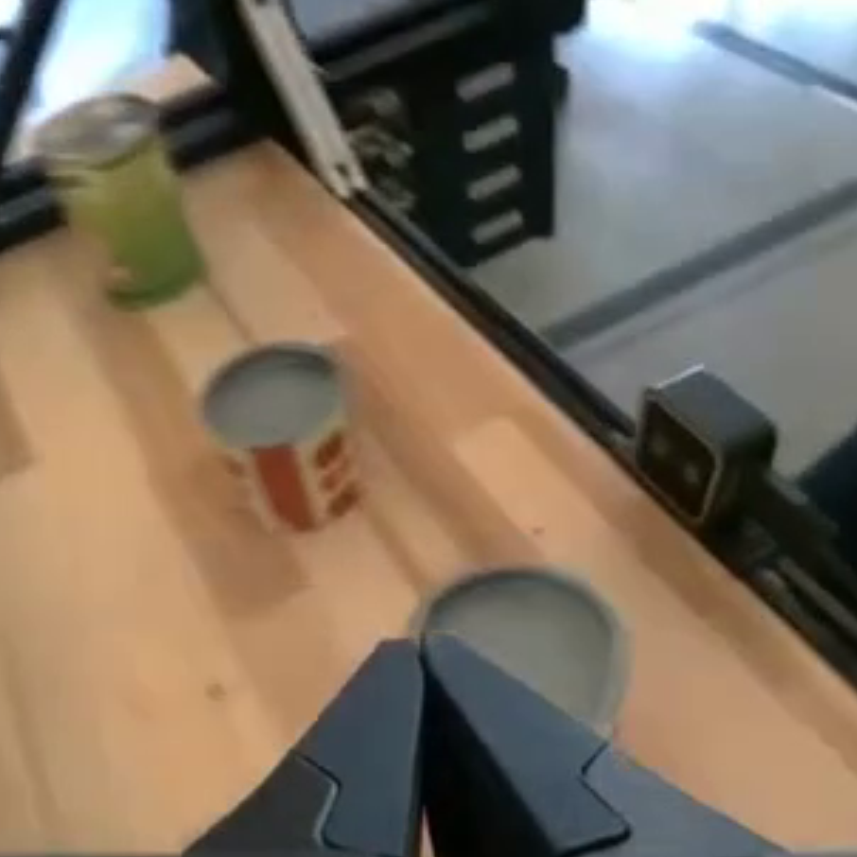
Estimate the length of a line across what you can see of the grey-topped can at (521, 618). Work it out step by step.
Actual size ~ 6.9 cm
Opposite edges: (455, 582), (626, 677)
Size in pixels = sqrt((626 - 455)**2 + (677 - 582)**2) = 196 px
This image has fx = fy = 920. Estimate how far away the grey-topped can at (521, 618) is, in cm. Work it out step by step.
Depth = focal length * actual size / size in pixels = 920 * 6.9 / 196 = 32.4 cm
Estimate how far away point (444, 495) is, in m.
0.39
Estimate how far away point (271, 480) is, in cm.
37.2
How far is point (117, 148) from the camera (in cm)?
46.1
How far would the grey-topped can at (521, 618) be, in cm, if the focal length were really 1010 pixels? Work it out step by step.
Depth = focal length * actual size / size in pixels = 1010 * 6.9 / 196 = 35.6 cm
